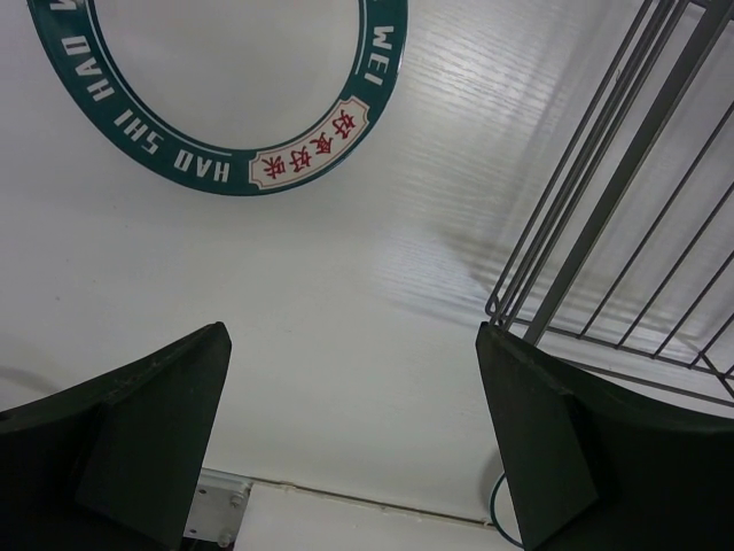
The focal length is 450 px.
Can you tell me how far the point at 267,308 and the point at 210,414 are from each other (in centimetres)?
18.6

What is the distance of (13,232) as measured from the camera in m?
0.285

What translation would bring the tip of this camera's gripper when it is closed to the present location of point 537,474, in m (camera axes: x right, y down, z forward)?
(0.043, 0.025, -0.052)

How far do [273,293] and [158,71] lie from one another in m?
0.148

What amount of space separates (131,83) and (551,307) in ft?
0.956

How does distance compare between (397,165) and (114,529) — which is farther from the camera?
(397,165)

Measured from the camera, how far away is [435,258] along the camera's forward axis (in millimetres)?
297

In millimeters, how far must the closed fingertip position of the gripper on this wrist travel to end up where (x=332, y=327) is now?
176

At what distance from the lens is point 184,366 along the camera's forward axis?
0.368ft

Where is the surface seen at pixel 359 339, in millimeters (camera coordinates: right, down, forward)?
(-9, 46, 329)

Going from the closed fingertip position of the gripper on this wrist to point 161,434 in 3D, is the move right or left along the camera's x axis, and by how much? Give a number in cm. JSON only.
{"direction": "left", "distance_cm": 4.0}

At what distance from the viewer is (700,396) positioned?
30.3 cm

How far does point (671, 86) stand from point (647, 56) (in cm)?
2.3

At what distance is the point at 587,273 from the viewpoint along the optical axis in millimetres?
302

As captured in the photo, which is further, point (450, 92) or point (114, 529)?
point (450, 92)

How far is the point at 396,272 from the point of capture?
0.991 feet

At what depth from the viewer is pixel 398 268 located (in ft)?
0.986

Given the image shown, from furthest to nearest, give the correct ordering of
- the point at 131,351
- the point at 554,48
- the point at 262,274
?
the point at 131,351
the point at 262,274
the point at 554,48

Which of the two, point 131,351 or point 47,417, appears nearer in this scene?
point 47,417

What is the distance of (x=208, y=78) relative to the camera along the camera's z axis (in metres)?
0.240

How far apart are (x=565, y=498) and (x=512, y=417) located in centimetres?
3.1

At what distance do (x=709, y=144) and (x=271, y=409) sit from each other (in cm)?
34.8

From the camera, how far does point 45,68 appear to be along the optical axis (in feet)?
0.785

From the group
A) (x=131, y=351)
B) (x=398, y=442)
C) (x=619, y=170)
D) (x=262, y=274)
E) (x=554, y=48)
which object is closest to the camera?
(x=554, y=48)

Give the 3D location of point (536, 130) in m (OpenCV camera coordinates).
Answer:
(0.095, -0.084, 0.257)

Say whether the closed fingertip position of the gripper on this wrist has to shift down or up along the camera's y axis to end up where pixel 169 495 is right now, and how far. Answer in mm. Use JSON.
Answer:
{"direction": "down", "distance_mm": 33}

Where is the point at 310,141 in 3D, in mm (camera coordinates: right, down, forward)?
(-35, -76, 253)
